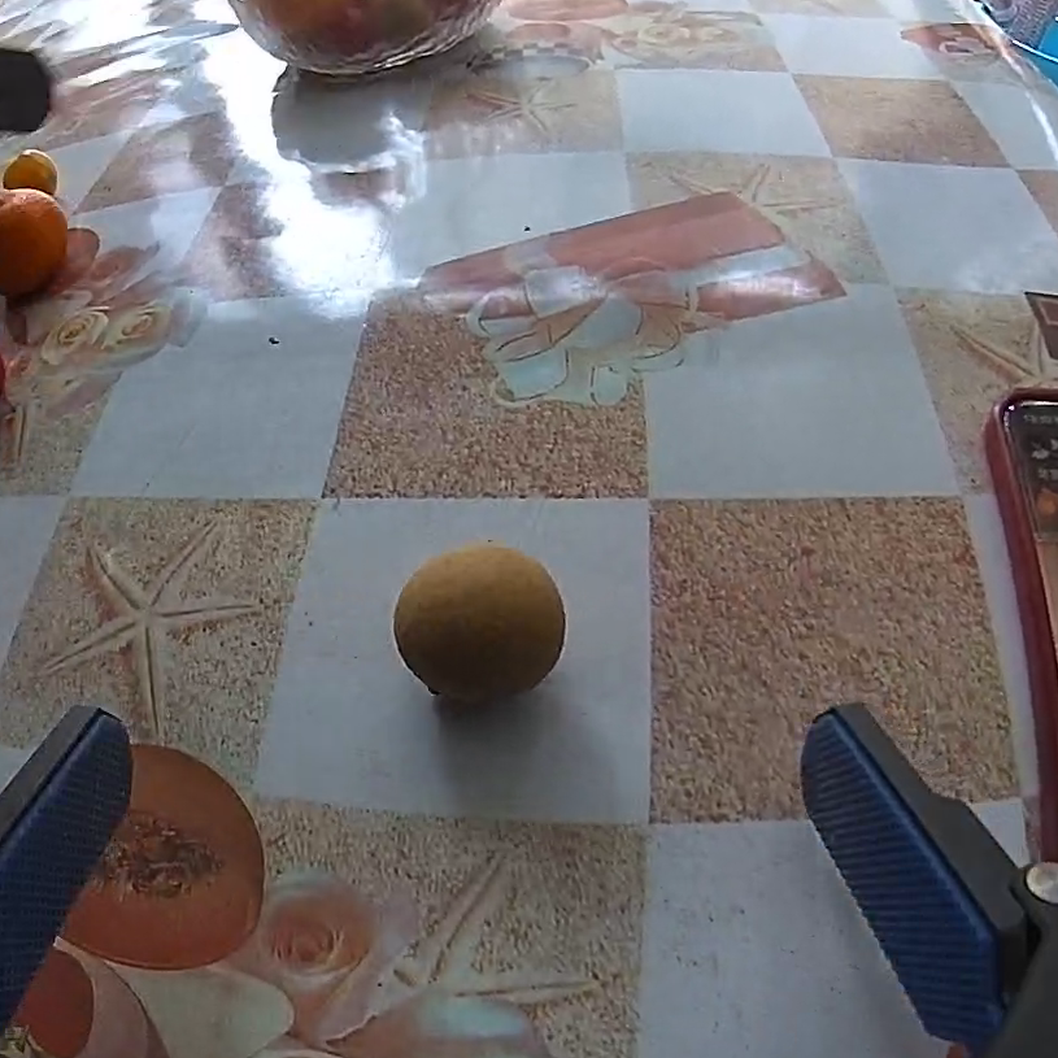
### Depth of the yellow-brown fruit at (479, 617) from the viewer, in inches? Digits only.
4.7

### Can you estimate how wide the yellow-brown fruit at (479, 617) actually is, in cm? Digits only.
2.6

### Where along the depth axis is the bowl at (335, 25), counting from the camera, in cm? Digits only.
25.7

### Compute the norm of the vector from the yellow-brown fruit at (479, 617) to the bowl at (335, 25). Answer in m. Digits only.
0.241

